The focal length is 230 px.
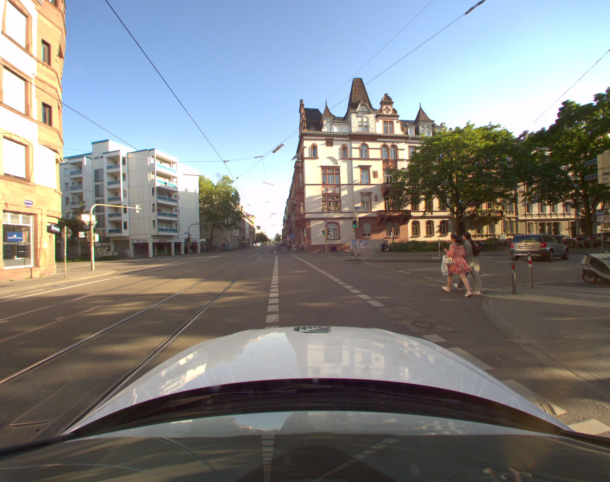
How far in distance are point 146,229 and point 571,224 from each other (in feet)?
239

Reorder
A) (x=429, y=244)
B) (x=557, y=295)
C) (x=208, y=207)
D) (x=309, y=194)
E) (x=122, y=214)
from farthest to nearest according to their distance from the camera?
(x=208, y=207) → (x=122, y=214) → (x=309, y=194) → (x=429, y=244) → (x=557, y=295)

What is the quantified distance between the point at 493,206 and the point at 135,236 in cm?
6028

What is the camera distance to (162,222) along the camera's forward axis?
1654 inches

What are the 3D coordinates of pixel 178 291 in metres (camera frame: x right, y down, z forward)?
(-4.46, 1.75, 7.77)

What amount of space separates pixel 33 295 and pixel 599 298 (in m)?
16.9

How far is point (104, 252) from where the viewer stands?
1434 inches

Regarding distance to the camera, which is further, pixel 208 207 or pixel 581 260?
pixel 208 207

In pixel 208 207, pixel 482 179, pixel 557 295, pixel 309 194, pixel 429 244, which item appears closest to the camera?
pixel 557 295

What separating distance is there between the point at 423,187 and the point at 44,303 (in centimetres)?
2661

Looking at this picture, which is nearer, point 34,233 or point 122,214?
point 34,233

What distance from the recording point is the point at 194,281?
9.99 m

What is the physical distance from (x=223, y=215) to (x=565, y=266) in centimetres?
6607

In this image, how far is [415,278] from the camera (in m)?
8.89

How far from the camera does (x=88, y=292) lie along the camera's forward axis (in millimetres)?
8275

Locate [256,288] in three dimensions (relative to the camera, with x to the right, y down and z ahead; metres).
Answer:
(-1.77, 1.61, 7.59)

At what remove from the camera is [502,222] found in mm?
37162

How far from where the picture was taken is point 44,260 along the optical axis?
12915 millimetres

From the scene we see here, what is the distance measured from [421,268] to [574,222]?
48900 mm

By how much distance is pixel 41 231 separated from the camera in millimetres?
12869

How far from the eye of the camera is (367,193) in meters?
33.8

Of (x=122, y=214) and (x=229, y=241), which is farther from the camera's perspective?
(x=229, y=241)

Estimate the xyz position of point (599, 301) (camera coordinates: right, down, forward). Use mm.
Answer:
(6411, 1348, 5041)
